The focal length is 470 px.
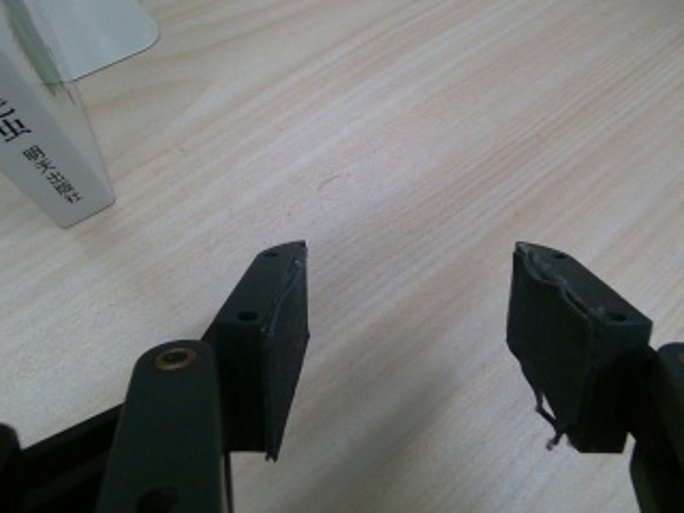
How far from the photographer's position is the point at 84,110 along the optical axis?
0.159 metres

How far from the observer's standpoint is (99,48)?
17.1 cm

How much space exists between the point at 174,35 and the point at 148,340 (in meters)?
0.116

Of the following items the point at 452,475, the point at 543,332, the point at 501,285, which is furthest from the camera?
the point at 501,285

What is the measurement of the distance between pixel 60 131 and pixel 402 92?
10.9cm

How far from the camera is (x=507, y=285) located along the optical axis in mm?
138

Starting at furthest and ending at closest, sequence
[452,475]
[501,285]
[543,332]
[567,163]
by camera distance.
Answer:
[567,163] → [501,285] → [452,475] → [543,332]

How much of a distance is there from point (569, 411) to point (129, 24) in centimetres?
19.2

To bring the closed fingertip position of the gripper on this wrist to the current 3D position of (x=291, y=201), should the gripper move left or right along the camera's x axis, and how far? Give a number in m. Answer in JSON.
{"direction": "left", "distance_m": 0.033}

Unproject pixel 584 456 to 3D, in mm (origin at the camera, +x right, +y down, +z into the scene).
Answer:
(64, 53, 118)

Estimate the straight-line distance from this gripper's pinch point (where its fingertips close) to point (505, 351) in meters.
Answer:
0.039

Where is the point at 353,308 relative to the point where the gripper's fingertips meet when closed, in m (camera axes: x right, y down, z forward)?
(-0.013, 0.007, 0.021)

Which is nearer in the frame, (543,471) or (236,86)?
(543,471)

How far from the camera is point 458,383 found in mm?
125

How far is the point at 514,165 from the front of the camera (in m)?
0.158

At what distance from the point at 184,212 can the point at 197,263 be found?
1.8cm

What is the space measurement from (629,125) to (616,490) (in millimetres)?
129

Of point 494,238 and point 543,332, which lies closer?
point 543,332

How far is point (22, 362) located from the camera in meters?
0.124

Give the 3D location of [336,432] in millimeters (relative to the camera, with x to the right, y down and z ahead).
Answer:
(-1, 45, 119)

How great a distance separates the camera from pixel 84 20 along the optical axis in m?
0.176

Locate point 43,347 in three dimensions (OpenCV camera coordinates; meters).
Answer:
(-0.077, 0.024, 0.125)

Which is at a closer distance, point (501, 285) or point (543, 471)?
point (543, 471)

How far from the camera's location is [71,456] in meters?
0.064

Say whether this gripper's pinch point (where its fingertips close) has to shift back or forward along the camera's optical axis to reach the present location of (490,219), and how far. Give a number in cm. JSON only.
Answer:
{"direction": "forward", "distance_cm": 3.5}

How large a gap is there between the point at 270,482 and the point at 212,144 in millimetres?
104

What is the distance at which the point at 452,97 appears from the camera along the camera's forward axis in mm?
170
